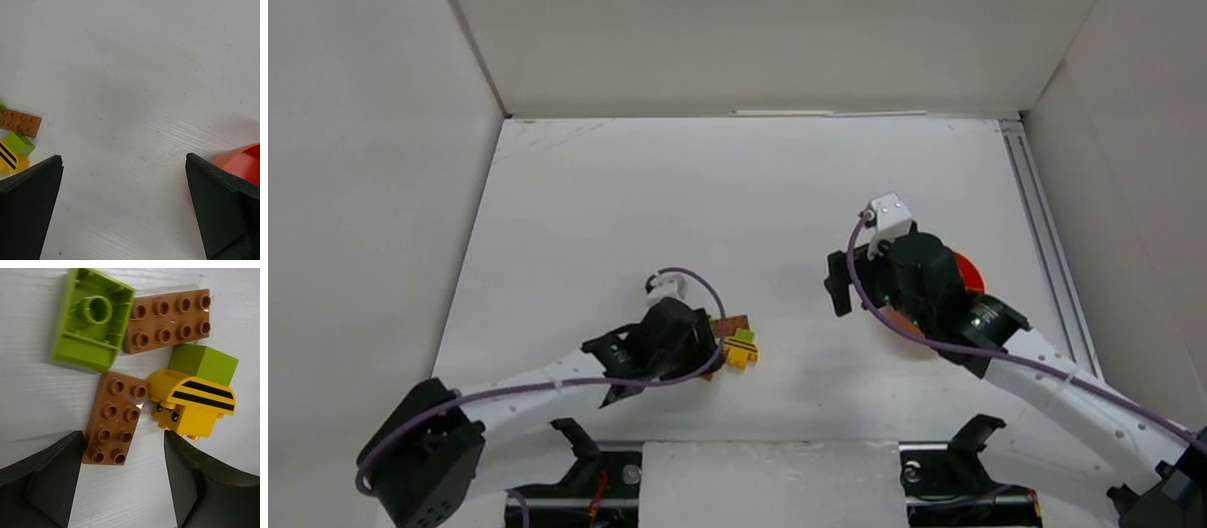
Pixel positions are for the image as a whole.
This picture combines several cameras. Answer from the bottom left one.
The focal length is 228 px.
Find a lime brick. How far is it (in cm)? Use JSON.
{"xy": [91, 317], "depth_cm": 11.7}
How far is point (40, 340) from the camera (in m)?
0.123
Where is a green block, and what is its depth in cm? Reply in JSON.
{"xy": [203, 363], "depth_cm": 13.9}
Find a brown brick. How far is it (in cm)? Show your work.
Location: (114, 417)
Edges: (101, 463), (126, 376)
Size in pixels = sqrt((126 - 101)**2 + (463 - 376)**2) = 91 px
True size ~ 6.0 cm
Distance from the camera = focal length * true size / size in pixels = 228 * 6.0 / 91 = 15.0 cm
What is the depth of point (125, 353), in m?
0.146
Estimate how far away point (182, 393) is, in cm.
13.8
